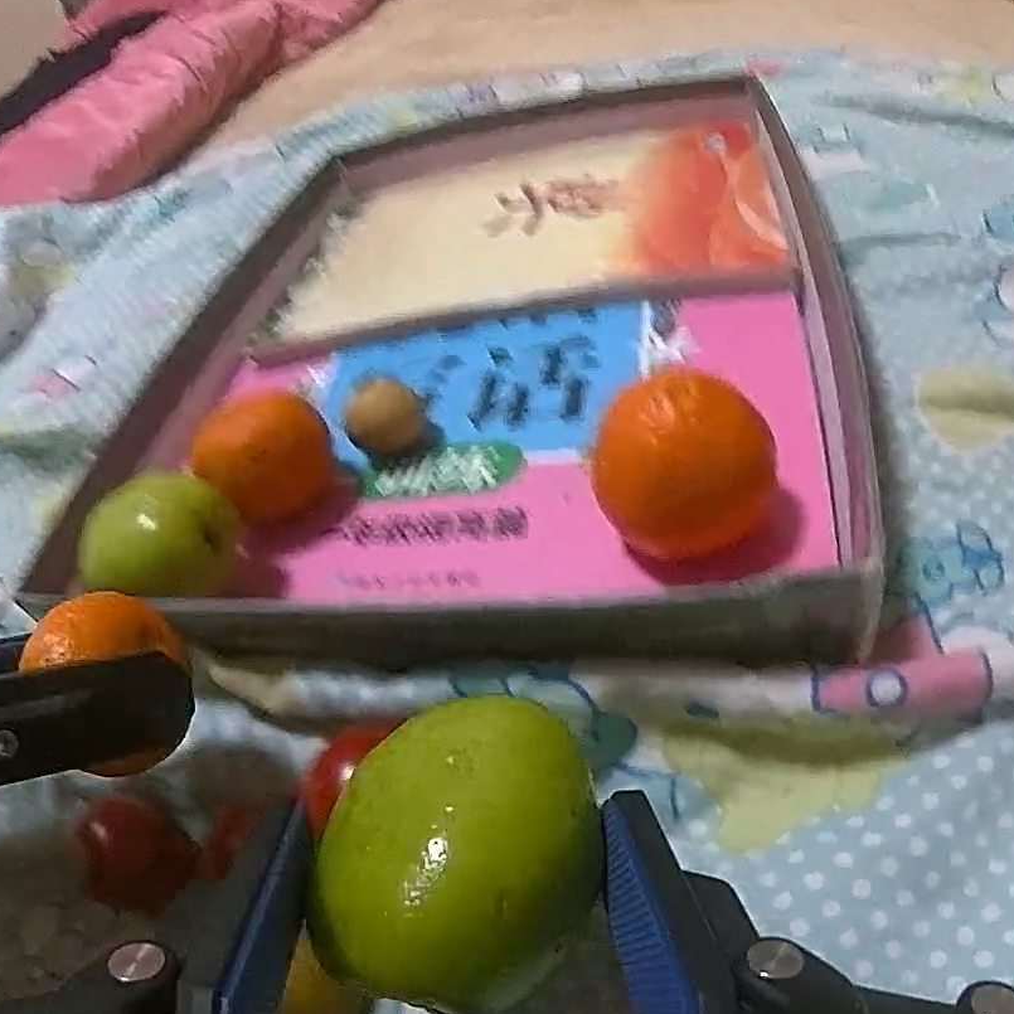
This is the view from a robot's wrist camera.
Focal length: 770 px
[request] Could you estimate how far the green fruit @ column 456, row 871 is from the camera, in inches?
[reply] 3.8 in
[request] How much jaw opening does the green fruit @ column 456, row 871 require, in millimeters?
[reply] 40 mm
